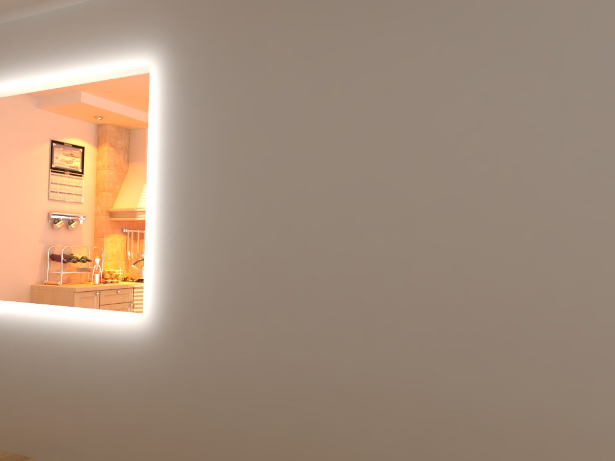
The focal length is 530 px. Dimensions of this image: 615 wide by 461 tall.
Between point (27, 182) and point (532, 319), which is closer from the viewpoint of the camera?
point (532, 319)

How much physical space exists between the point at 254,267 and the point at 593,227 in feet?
4.73

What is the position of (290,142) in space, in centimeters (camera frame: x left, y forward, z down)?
(8, 249, -41)

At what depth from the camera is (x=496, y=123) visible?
82.4 inches

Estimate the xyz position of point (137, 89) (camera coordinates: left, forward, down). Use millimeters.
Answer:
(1556, 4868, -1287)

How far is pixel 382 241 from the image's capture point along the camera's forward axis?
2.28 metres

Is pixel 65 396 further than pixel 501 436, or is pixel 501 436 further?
pixel 65 396

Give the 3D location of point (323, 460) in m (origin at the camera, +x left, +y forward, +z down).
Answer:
(-0.07, 2.36, 1.02)

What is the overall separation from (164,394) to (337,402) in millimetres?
972

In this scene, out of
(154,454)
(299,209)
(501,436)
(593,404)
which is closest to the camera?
(593,404)

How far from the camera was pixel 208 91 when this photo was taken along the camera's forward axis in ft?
8.89

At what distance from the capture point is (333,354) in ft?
7.73

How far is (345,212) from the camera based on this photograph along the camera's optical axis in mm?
2356

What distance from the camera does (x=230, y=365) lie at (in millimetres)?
2585

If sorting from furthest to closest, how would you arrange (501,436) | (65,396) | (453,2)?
(65,396) → (453,2) → (501,436)

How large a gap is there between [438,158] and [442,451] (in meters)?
1.18

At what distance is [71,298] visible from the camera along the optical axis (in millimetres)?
4901

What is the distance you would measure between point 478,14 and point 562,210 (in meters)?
0.85

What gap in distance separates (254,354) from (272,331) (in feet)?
0.49

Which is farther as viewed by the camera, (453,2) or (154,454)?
(154,454)

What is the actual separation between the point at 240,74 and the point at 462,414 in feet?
6.05

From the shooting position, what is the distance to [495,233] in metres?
2.08

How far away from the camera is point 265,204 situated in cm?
254
